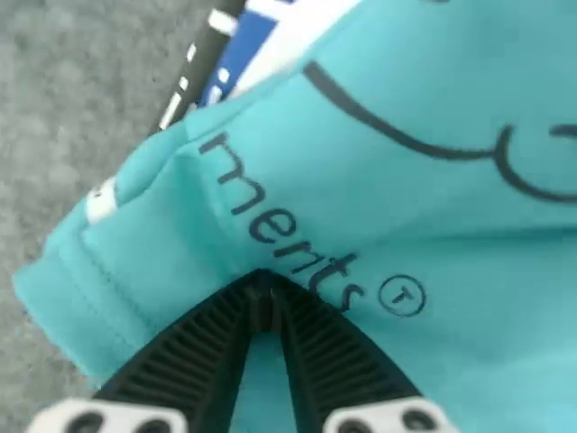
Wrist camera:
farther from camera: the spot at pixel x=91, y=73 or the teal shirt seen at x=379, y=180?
The spot at pixel x=91, y=73.
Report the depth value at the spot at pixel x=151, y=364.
Roughly 8.8 centimeters.
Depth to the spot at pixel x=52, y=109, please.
Roughly 15.2 centimeters.
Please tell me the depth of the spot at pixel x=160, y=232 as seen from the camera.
Roughly 12.3 centimeters.
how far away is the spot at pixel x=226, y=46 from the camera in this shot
Roughly 11.7 centimeters.
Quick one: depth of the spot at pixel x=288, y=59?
Roughly 11.2 centimeters.
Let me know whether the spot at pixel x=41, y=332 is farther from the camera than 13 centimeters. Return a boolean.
True
